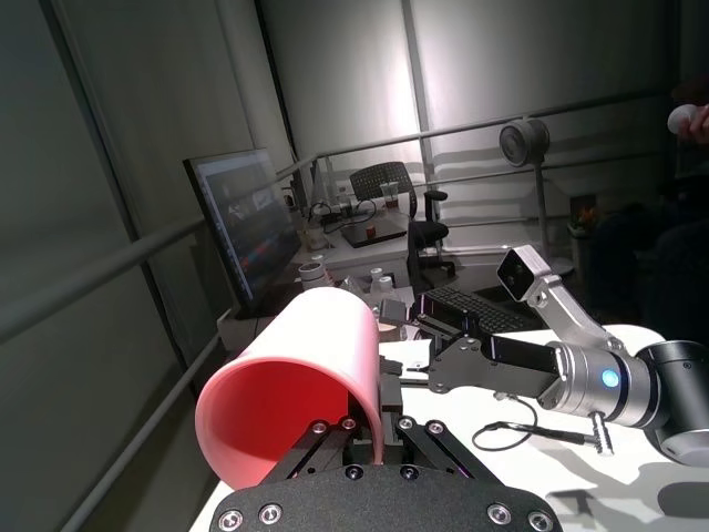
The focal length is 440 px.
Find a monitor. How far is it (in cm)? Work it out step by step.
Pixel: (237, 188)
Edges: (224, 154), (273, 281)
Size in the image = √((273 - 224)² + (281 - 154)²) = 136 px
Real size ≈ 35.8 cm
Depth = focal length · real size / size in the image = 440 · 35.8 / 136 = 115.8 cm
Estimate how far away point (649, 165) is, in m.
2.743
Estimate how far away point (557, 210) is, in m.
2.992
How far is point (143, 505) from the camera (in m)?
1.143
